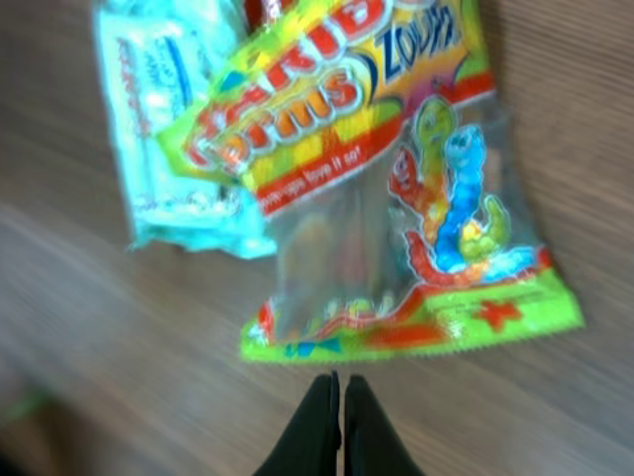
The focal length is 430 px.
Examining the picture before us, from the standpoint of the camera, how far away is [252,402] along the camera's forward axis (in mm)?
253

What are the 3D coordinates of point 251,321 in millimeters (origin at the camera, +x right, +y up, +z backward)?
(-36, -47, -242)

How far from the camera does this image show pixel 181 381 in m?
0.27

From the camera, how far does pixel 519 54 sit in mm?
168

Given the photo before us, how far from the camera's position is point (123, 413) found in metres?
0.29

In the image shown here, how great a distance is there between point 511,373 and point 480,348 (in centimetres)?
1.8

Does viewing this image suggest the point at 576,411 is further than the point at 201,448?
No

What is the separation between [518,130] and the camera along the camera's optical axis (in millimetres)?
173

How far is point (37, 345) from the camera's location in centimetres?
31.3

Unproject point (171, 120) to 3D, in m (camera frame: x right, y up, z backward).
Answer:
(-0.068, 0.055, -0.204)

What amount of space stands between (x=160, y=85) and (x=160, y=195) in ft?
0.17

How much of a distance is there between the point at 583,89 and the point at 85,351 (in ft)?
1.06

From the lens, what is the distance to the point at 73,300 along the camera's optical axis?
0.954 ft

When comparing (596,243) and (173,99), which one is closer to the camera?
(596,243)

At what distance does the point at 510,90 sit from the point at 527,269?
7.4 cm

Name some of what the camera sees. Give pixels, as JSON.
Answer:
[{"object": "gummy bag", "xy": [385, 198]}]

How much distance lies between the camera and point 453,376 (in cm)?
20.5

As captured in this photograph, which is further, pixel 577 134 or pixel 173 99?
pixel 173 99
